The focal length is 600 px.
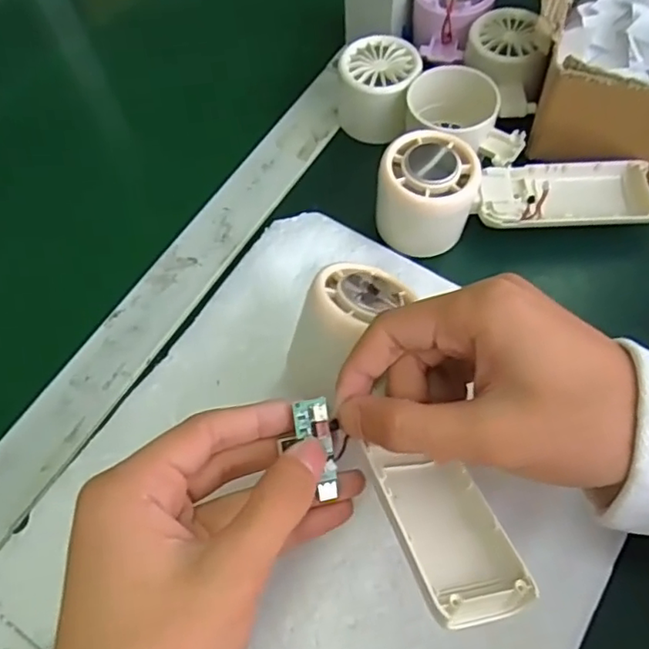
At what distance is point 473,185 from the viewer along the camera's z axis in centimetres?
33.3

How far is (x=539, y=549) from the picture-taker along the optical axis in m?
0.28

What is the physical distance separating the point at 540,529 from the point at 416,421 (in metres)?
0.12

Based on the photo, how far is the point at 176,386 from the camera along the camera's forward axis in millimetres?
328

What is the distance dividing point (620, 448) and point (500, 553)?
5.9 cm

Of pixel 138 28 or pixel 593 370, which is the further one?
pixel 138 28

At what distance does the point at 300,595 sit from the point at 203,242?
21.9 centimetres

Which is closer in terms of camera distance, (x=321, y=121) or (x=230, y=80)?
(x=321, y=121)

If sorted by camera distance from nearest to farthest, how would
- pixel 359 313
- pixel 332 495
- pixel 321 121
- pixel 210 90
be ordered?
1. pixel 332 495
2. pixel 359 313
3. pixel 321 121
4. pixel 210 90

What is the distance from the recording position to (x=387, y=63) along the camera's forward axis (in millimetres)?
391

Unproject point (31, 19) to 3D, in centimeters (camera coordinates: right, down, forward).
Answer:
(-35.0, -36.3, 71.3)

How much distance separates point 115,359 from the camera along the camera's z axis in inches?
13.83

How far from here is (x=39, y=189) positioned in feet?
2.63

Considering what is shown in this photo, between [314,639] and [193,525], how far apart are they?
9.0 centimetres

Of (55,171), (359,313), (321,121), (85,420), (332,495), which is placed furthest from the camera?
(55,171)

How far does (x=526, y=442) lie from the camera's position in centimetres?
21.3

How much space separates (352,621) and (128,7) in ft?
2.64

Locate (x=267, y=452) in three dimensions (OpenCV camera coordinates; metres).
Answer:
(-0.024, 0.053, 0.246)

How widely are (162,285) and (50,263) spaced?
1.830ft

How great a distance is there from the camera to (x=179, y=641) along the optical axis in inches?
6.91

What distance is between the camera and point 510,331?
8.45 inches

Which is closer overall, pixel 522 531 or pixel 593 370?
pixel 593 370

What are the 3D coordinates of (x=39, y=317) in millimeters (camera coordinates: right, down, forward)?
(-406, -10, 852)
